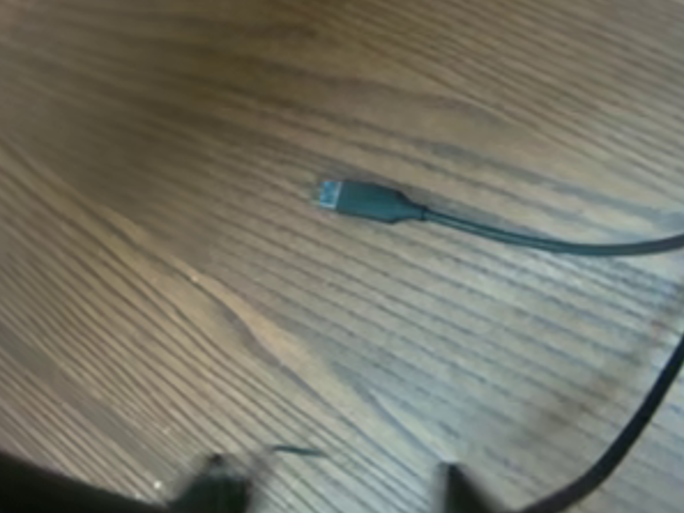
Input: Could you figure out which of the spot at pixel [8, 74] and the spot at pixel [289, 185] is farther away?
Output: spot at pixel [8, 74]
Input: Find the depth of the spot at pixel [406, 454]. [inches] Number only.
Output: 11.5
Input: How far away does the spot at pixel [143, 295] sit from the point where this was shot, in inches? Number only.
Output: 13.2
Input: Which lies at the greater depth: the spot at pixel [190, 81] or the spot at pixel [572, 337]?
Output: spot at pixel [190, 81]
